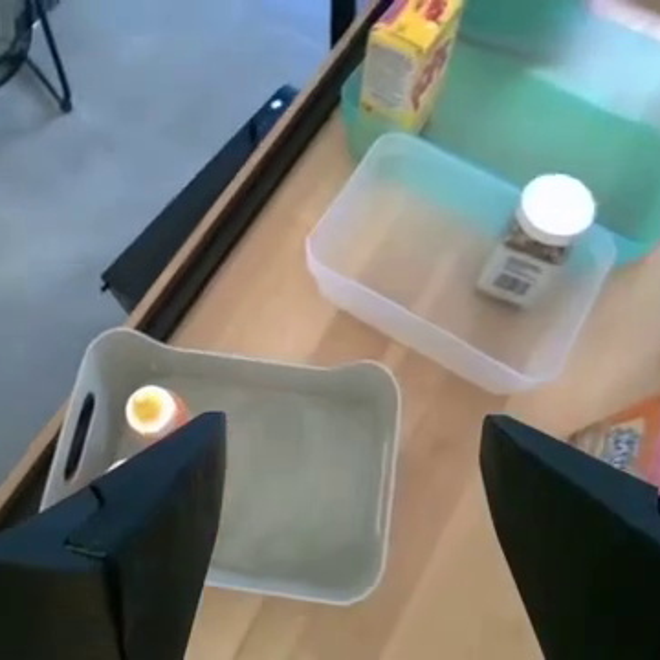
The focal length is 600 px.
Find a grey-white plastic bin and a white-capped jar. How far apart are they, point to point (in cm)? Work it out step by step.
Grey-white plastic bin: at (301, 547), depth ≈ 39.5 cm
White-capped jar: at (558, 208), depth ≈ 36.3 cm
Offset in the image plane ≈ 27.0 cm
Depth offset = 39.5 - 36.3 = 3.2 cm
Straight-line distance = √(offset in the image plane² + depth offset²) = √(27.0² + 3.2²) = 27.2 cm
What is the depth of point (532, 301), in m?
0.44
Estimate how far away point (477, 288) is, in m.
0.47
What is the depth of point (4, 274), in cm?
141.3
